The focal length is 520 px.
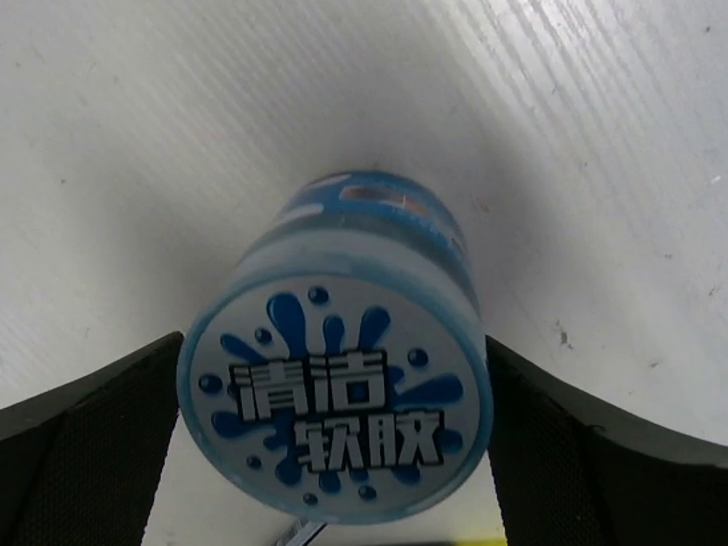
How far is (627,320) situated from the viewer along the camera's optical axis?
16.2cm

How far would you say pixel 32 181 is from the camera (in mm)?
165

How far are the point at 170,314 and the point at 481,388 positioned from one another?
0.398 feet

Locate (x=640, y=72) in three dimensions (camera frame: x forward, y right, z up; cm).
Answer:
(13.4, 7.0, 5.1)

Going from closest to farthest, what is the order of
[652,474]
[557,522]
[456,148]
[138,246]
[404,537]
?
[652,474], [557,522], [456,148], [138,246], [404,537]

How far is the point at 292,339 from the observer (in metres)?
0.099

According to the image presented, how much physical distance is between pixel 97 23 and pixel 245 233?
71mm

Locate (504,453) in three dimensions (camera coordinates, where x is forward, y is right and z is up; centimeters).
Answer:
(12.0, 3.3, -4.2)

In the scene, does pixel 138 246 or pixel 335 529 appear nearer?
pixel 138 246

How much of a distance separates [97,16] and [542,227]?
0.456ft

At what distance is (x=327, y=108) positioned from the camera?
14.6 cm

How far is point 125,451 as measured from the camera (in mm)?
108

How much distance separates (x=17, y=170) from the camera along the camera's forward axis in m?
0.164

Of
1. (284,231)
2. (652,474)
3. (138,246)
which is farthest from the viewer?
(138,246)

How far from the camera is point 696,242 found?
150 millimetres

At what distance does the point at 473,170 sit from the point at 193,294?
0.327ft

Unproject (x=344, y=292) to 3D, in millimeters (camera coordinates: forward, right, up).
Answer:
(93, -4, -4)

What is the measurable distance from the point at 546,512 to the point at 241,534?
0.171 metres

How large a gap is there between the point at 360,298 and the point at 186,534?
19.3 centimetres

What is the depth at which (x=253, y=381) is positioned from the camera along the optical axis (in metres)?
0.103

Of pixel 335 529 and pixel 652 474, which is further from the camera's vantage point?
pixel 335 529

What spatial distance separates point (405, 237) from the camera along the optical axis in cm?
11.1

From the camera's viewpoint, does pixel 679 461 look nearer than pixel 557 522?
Yes
